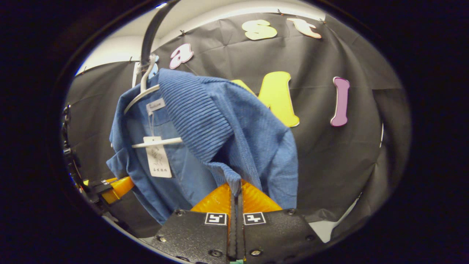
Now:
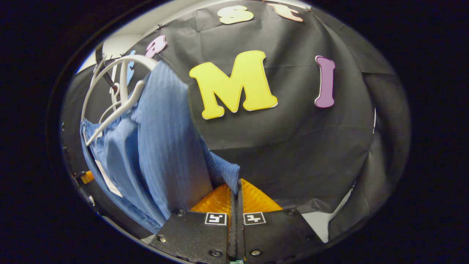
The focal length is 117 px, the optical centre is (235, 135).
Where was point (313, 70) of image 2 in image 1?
[330, 91]
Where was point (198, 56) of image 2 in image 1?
[227, 72]
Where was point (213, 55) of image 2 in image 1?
[241, 72]
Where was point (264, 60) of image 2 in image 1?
[289, 82]
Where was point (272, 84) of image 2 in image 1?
[295, 105]
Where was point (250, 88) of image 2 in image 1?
[276, 108]
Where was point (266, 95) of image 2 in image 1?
[290, 115]
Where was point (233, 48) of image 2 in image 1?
[261, 67]
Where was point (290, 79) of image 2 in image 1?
[311, 100]
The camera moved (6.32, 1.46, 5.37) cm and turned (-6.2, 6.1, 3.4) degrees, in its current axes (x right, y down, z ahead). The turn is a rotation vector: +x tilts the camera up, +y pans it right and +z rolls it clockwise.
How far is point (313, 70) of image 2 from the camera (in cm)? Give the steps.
Same point in image 1: (330, 91)
Lens distortion: too large to triangulate
Depth ≈ 35.5 cm
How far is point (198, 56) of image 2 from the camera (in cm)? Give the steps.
Same point in image 1: (227, 72)
Lens distortion: too large to triangulate
Depth ≈ 43.3 cm
